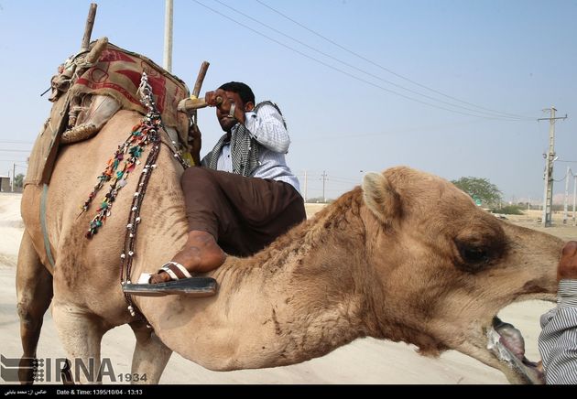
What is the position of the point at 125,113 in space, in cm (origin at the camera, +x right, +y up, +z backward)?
(-109, 57, -388)

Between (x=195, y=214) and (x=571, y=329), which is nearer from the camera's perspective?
(x=571, y=329)

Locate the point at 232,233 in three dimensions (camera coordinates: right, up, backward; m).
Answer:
(-0.32, -0.19, -3.29)

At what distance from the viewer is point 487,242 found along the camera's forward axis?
2.35 m

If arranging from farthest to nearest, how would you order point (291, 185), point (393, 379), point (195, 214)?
1. point (393, 379)
2. point (291, 185)
3. point (195, 214)

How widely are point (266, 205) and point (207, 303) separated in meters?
0.89

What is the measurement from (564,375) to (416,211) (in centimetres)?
83

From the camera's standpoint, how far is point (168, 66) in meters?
10.6

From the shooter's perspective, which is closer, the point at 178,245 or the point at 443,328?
the point at 443,328

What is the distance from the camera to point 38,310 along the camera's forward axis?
14.7 ft

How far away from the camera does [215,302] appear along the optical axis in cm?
263

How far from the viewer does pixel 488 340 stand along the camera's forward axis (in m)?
2.29

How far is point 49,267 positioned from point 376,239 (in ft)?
8.61

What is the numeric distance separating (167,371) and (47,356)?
1.20 metres

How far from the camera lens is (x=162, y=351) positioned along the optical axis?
378 centimetres

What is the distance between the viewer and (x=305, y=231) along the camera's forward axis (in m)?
2.71

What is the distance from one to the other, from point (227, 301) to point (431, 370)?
436 centimetres

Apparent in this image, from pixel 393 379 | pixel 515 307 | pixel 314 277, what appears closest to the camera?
pixel 314 277

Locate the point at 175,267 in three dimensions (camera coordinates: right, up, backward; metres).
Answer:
(-0.51, -0.31, -2.63)

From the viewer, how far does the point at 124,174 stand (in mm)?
3297

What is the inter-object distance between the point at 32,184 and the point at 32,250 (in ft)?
2.11

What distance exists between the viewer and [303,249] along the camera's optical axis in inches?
103

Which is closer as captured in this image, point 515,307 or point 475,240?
point 475,240
